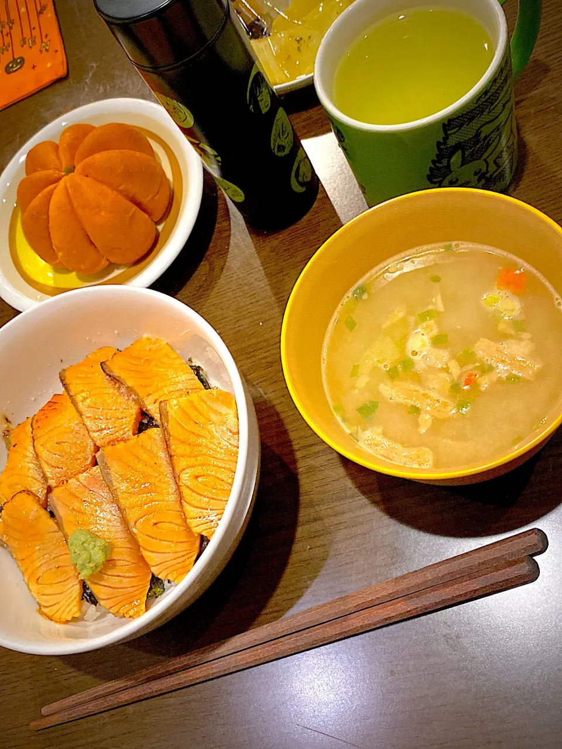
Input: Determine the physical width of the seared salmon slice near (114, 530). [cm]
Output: approximately 2.7 centimeters
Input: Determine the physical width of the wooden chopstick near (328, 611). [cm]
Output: approximately 0.7 centimeters
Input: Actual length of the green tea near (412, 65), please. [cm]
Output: approximately 7.2 centimeters
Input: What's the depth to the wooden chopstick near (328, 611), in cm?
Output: approximately 38.3 centimeters
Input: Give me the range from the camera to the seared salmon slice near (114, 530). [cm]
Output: approximately 41.2 centimeters
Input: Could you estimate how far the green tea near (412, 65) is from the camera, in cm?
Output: approximately 41.9 centimeters
